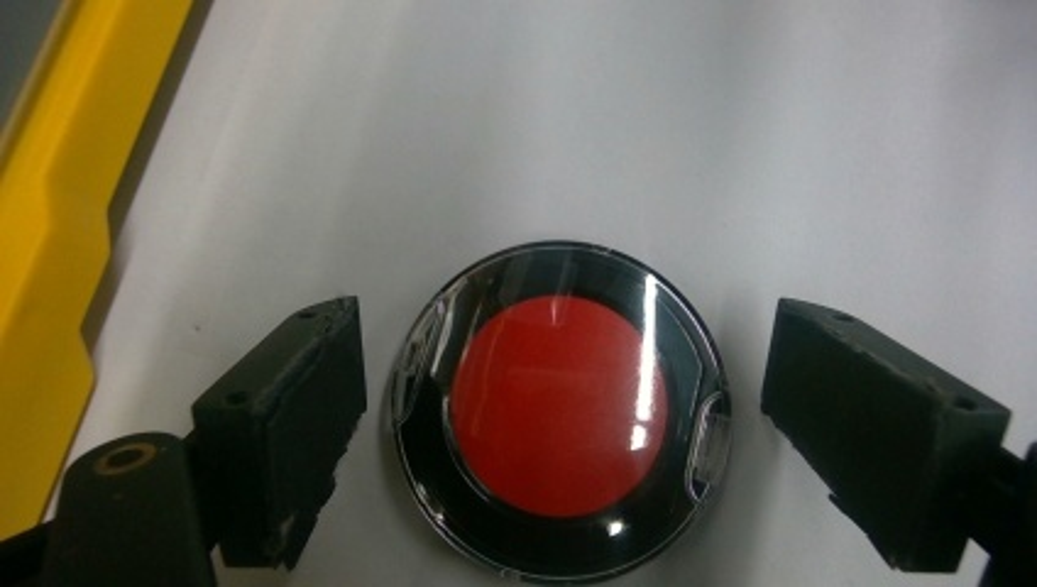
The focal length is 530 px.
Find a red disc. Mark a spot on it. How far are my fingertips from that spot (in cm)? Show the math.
Where the fingertips would meet: pixel (566, 324), depth ≈ 11.2 cm
Red disc: pixel (558, 387), depth ≈ 9.8 cm
Ahead = object depth - fingertip depth = 9.8 - 11.2 = -1.4 cm
Right of the fingertips ≈ -0.3 cm
Down from the fingertips ≈ 1.1 cm
Straight-line distance = √(ahead² + right² + down²) = √((-1.4)² + (-0.3)² + 1.1²) = 1.8 cm
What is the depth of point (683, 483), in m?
0.093
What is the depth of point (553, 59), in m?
0.124
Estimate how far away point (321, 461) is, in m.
0.074
